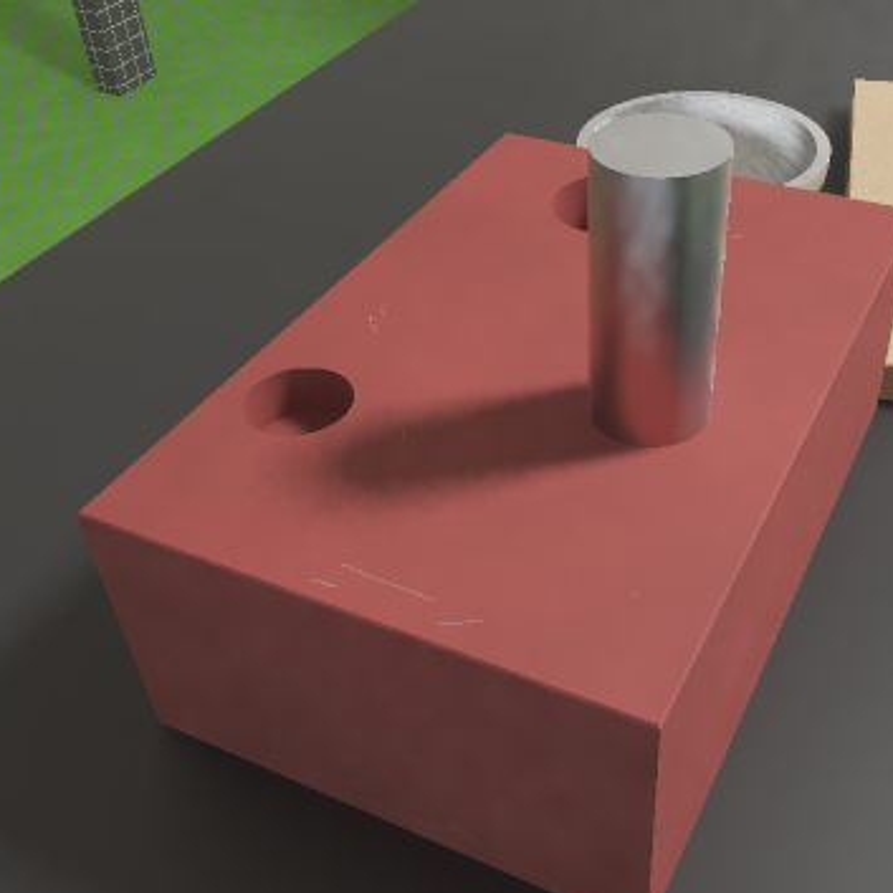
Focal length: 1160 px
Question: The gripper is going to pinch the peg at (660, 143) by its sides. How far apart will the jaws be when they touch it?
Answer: 2.4 centimetres.

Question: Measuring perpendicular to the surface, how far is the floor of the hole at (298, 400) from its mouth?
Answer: 1.1 centimetres.

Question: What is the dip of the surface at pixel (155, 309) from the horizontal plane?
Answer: 0°.

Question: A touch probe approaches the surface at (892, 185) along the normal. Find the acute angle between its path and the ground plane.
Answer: 90°.

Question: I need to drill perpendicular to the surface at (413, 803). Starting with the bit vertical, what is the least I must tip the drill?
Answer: 90°.

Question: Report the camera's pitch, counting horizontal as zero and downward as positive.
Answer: 39°.

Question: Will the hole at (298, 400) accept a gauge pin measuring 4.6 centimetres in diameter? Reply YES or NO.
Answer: NO.

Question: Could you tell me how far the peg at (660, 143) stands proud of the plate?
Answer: 5.5 centimetres.

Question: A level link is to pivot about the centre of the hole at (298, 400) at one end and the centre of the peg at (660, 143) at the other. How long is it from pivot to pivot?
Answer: 7.0 centimetres.

